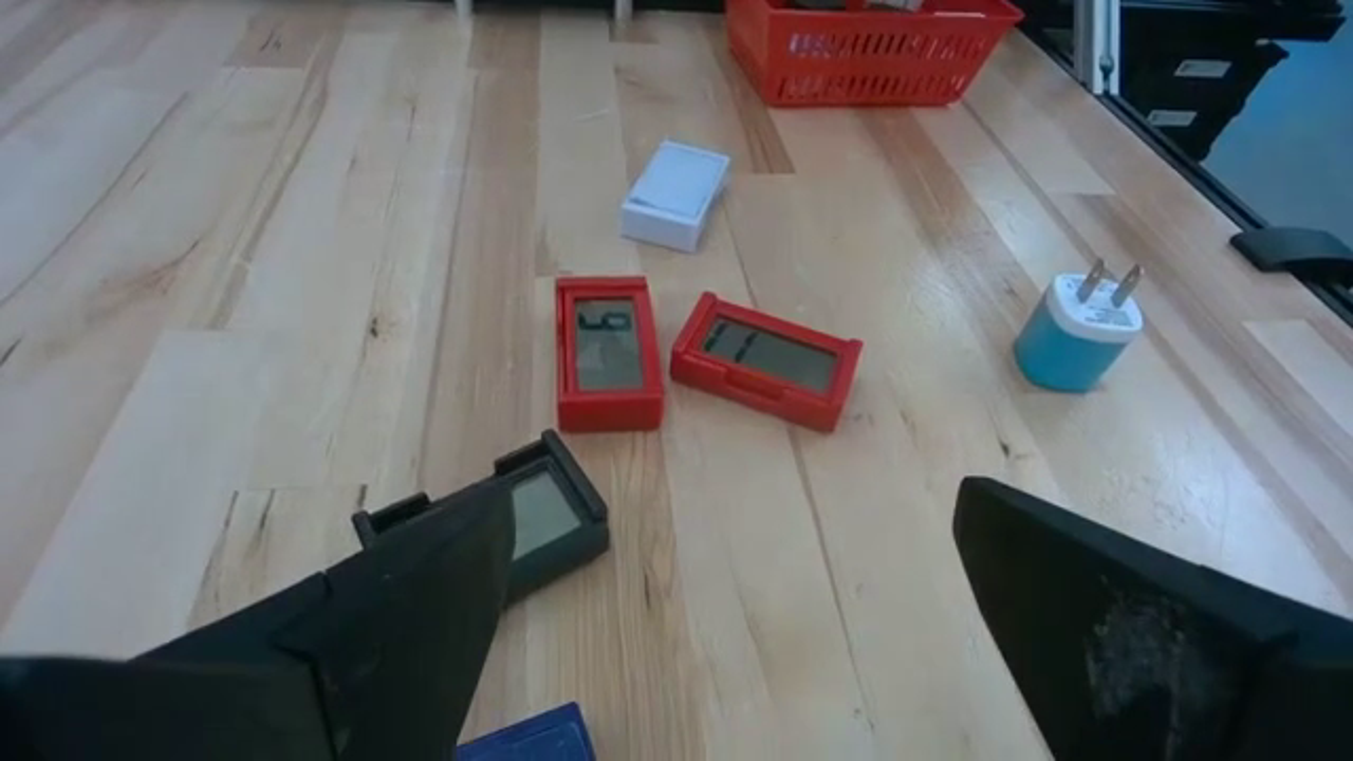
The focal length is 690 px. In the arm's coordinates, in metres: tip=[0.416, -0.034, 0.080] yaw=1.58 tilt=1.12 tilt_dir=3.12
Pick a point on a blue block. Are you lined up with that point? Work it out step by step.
Blue block: pixel (561, 726)
Going straight down, the gripper lands at: (696, 709)
Gap right in the picture ≈ -0.033 m
Gap up in the picture ≈ -0.009 m
Picture right, in the arm's axes = (cos(yaw), sin(yaw)) = (cos(1.58), sin(1.58)) = (-0.009, 1.000)
Picture up, in the arm's axes = (-sin(yaw), cos(yaw)) = (-1.000, -0.009)
Move = gap right × picture right + gap up × picture up = -0.033 × (-0.009, 1.000) + (-0.009) × (-1.000, -0.009) = (0.009, -0.033) m
New position = tip + move = (0.416, -0.034) + (0.009, -0.033) = (0.425, -0.067) m
Length of the move = √(0.009² + (-0.033)²) = 0.034 m
Lined up (within 0.02 m)? 0.034 ≥ 0.02, so no
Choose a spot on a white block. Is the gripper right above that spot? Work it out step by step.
White block: pixel (664, 210)
Going straight down, the gripper lands at: (696, 709)
Gap right in the picture ≈ -0.014 m
Gap up in the picture ≈ 0.196 m
Picture right, in the arm's axes = (cos(yaw), sin(yaw)) = (cos(1.58), sin(1.58)) = (-0.009, 1.000)
Picture up, in the arm's axes = (-sin(yaw), cos(yaw)) = (-1.000, -0.009)
Move = gap right × picture right + gap up × picture up = -0.014 × (-0.009, 1.000) + 0.196 × (-1.000, -0.009) = (-0.196, -0.016) m
New position = tip + move = (0.416, -0.034) + (-0.196, -0.016) = (0.220, -0.050) m
Length of the move = √((-0.196)² + (-0.016)²) = 0.197 m
Lined up (within 0.02 m)? 0.197 ≥ 0.02, so no
